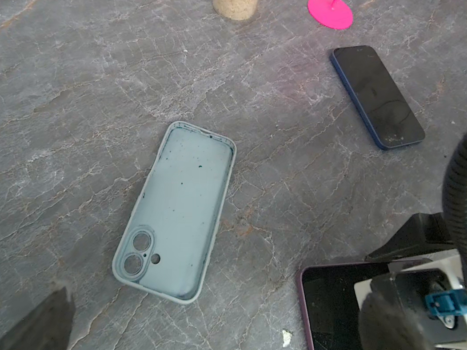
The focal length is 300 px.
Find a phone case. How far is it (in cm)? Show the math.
Pixel: (160, 260)
Opposite edges: (150, 292), (208, 130)
Span in the image = √((208 − 150)² + (292 − 130)²) = 172 px
Actual span ≈ 15.2 cm
Distance = focal length × actual span / span in the image = 300 × 15.2 / 172 = 26.5 cm
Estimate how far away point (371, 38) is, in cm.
45.5
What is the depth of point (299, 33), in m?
0.429
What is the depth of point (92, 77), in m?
0.327
